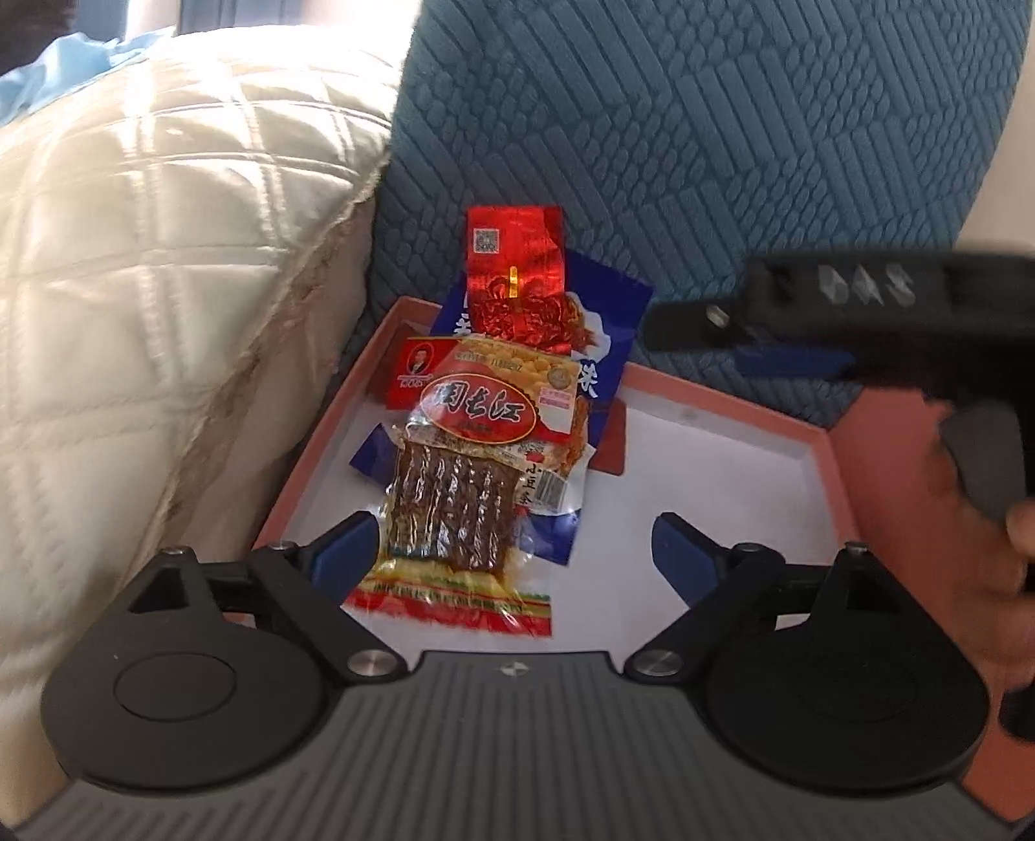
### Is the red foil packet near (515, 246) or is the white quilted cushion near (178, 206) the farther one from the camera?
the red foil packet

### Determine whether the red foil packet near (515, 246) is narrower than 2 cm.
nope

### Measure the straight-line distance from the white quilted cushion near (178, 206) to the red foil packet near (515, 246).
0.183 m

